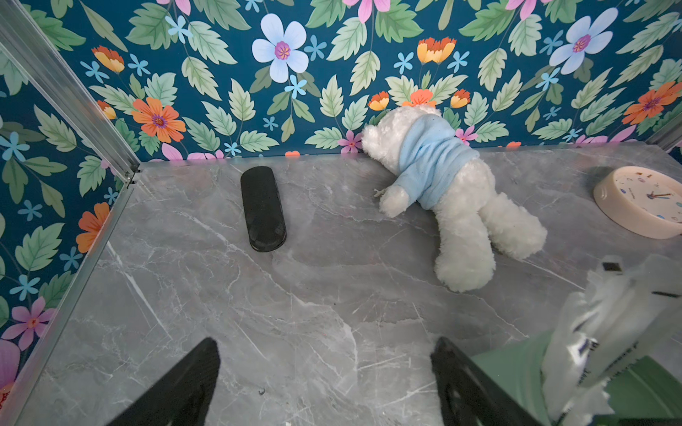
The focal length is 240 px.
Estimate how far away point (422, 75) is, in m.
0.410
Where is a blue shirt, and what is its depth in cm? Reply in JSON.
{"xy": [434, 153], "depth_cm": 35.4}
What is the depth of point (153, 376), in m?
0.288
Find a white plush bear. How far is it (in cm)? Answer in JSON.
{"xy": [479, 216], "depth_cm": 37.0}
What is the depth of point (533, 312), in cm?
33.2
